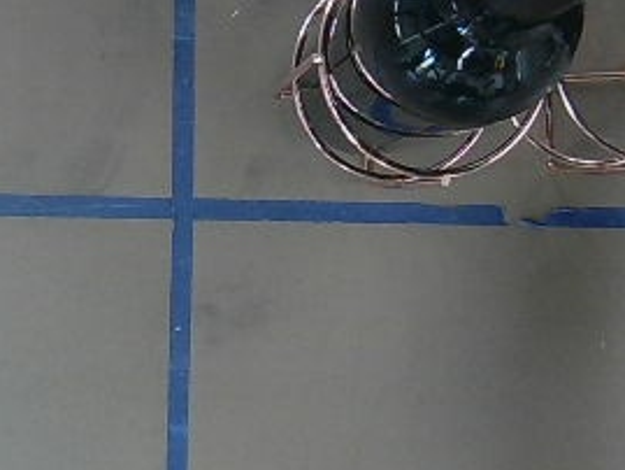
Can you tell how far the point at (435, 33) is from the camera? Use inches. The point at (435, 33) sits about 13.3 in away.
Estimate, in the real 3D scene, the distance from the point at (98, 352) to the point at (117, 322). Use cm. About 1.7 cm.
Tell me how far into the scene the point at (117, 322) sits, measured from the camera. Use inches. The point at (117, 322) sits about 19.5 in away.
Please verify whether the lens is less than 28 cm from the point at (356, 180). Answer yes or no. no
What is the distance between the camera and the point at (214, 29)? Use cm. 49.7 cm.
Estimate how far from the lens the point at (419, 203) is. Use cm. About 51.6 cm.
